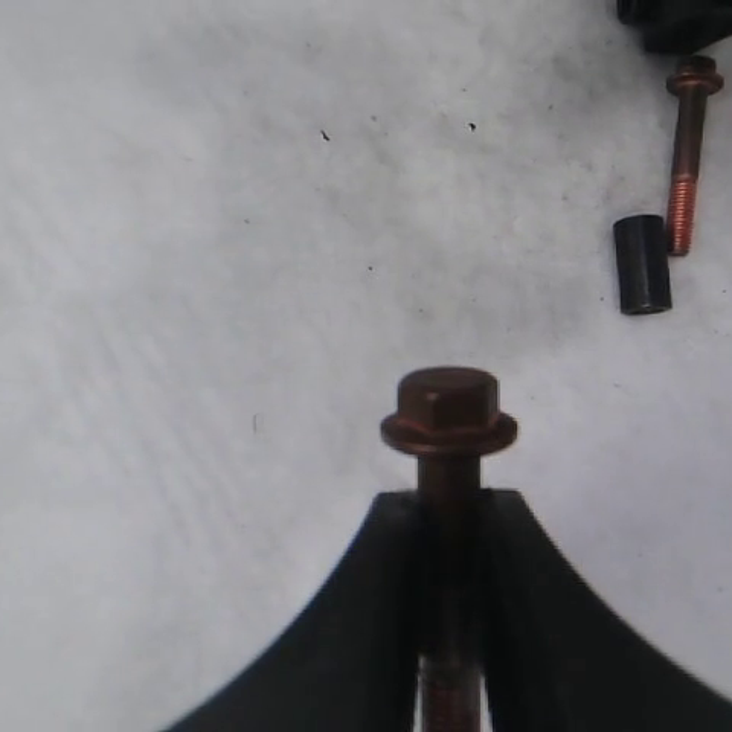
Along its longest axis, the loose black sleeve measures 35 mm.
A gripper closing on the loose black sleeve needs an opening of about 17 mm.
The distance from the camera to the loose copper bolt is 279 mm.
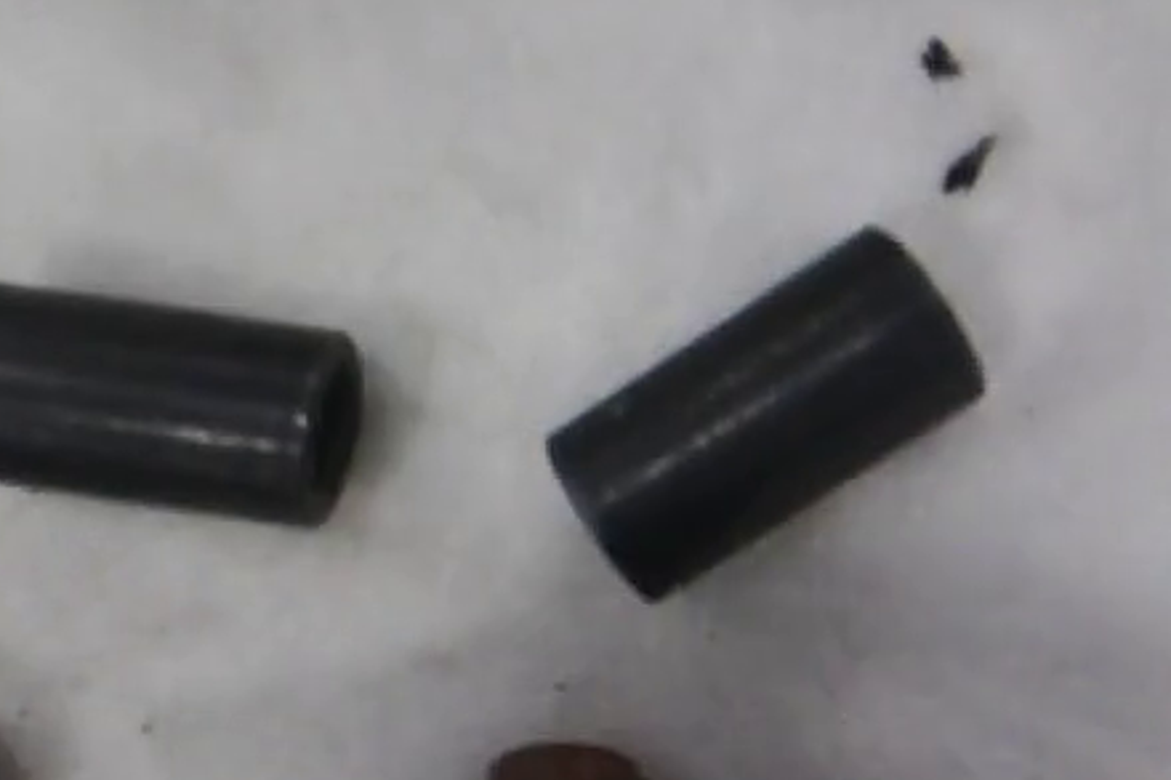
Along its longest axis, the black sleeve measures 35 mm.
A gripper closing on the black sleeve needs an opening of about 17 mm.
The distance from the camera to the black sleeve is 107 mm.
